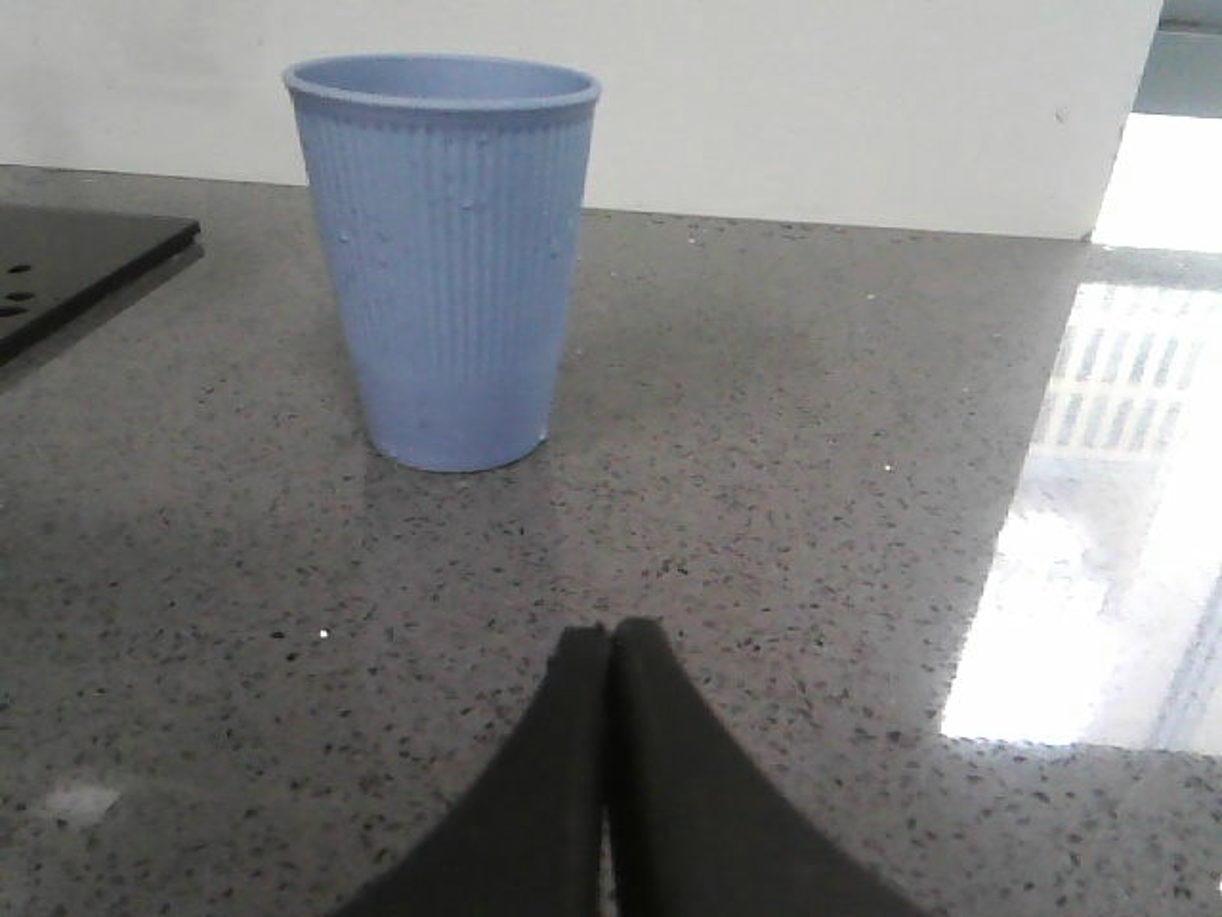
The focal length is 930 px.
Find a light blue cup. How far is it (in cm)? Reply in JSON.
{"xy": [449, 258], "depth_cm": 23.6}
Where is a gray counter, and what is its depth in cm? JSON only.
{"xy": [802, 497], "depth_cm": 27.8}
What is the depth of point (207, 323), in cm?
37.0
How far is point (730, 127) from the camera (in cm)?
52.1
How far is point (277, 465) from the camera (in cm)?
27.7
